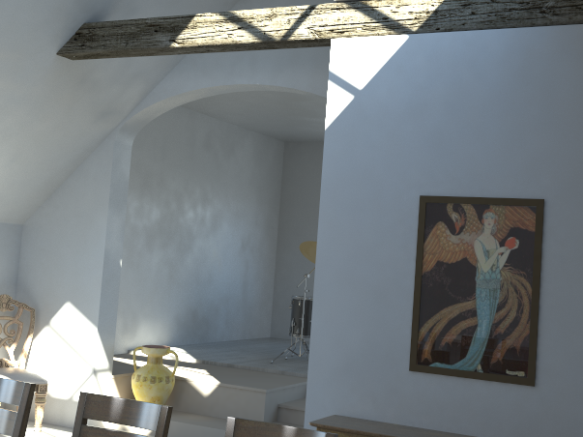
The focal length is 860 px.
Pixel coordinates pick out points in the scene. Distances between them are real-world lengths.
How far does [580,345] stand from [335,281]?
1508mm

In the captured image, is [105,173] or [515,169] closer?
[515,169]

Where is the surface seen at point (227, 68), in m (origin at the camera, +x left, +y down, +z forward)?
(0.55, -1.30, 7.39)

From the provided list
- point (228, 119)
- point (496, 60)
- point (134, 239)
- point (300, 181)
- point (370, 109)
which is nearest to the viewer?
point (496, 60)

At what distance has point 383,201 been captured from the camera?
5270 mm

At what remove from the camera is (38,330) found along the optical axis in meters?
8.12

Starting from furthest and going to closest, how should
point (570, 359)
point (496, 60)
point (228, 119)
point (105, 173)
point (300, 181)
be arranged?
point (300, 181)
point (228, 119)
point (105, 173)
point (496, 60)
point (570, 359)

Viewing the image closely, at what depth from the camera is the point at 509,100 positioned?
195 inches

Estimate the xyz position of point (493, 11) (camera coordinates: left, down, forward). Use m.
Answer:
(-1.20, -1.24, 5.06)

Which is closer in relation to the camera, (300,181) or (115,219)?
(115,219)

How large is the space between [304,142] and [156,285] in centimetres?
368

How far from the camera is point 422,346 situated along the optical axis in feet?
16.7

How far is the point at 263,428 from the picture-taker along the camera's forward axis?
11.0ft

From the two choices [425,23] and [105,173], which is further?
[105,173]

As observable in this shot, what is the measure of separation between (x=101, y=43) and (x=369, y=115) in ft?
7.52

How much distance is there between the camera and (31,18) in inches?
243

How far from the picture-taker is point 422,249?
512 cm

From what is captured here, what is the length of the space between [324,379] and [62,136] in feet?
11.6

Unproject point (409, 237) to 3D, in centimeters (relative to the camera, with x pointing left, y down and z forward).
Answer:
(-71, 11, 517)

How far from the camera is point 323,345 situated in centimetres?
538

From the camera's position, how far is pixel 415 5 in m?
5.29

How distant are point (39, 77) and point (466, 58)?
11.3 feet

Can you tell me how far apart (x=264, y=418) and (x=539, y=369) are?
3546mm
